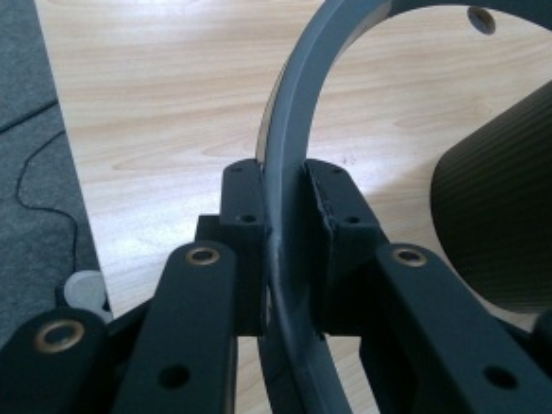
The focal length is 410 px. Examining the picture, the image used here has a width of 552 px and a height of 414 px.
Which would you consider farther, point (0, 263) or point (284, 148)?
point (0, 263)

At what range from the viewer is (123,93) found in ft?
1.130

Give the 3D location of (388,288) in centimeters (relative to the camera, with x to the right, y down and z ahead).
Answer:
(1.9, 1.4, 7.1)

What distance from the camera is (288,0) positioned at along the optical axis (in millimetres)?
451

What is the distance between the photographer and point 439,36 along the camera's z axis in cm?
52.9

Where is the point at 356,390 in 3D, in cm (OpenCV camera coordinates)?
(6.4, 14.8, 33.6)

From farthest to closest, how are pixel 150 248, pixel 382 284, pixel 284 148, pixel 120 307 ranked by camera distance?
1. pixel 150 248
2. pixel 120 307
3. pixel 284 148
4. pixel 382 284

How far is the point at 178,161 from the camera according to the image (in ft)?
1.128

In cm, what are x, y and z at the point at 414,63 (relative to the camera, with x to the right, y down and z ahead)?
(16.5, -17.2, 49.5)

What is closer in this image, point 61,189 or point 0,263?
point 0,263

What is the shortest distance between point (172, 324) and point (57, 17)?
0.381 m

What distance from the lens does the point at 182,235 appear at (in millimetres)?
324

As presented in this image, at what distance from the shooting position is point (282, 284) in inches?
3.63

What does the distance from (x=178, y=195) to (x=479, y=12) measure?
1.677 feet

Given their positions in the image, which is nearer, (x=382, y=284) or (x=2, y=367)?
(x=2, y=367)

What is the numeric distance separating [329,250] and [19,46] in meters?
1.158

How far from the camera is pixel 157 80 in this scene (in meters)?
0.361

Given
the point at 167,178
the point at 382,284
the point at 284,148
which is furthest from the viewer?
the point at 167,178

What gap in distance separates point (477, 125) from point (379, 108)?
13.8cm

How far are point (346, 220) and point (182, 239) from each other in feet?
0.845

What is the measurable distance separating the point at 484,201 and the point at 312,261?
0.334 m

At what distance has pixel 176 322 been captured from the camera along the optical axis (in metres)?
0.060

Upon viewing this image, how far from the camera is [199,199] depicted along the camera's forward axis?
1.113 ft
